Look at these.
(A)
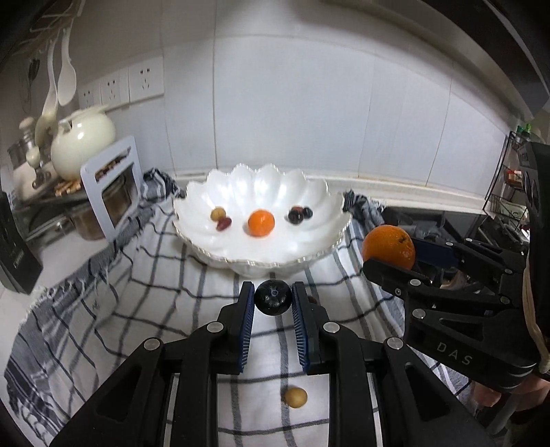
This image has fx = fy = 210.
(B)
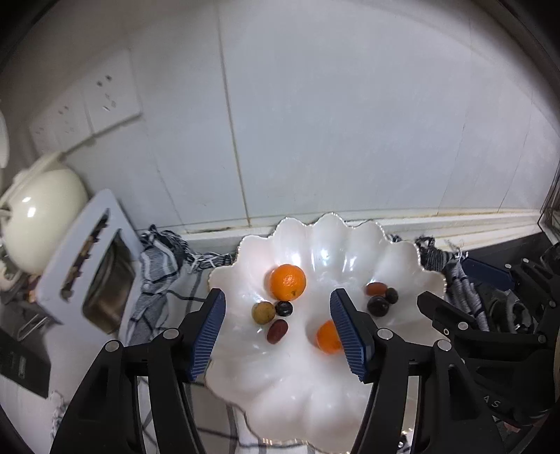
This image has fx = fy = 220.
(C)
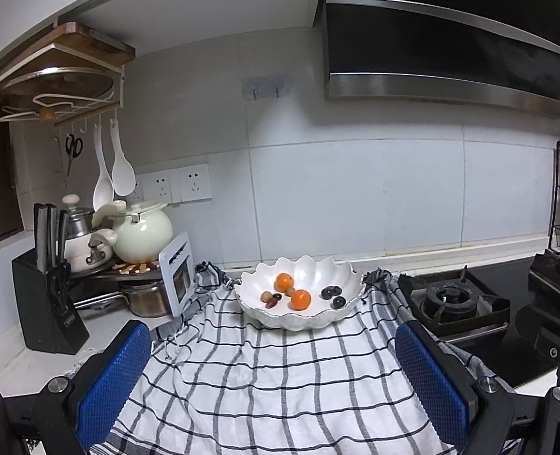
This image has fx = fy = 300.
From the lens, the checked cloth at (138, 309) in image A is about 23.4 cm away.
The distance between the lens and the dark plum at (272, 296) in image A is 11.4 cm.
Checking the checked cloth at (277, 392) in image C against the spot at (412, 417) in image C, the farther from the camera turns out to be the checked cloth at (277, 392) in image C.
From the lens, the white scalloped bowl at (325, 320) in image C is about 51.9 cm away.
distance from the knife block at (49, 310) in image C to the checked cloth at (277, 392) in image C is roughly 47.1 cm
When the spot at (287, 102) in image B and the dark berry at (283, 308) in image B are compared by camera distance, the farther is the dark berry at (283, 308) in image B.
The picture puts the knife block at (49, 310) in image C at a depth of 45.0 cm.
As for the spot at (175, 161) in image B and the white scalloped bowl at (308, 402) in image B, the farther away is the spot at (175, 161) in image B.
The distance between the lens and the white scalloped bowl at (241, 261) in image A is 22.5 cm.
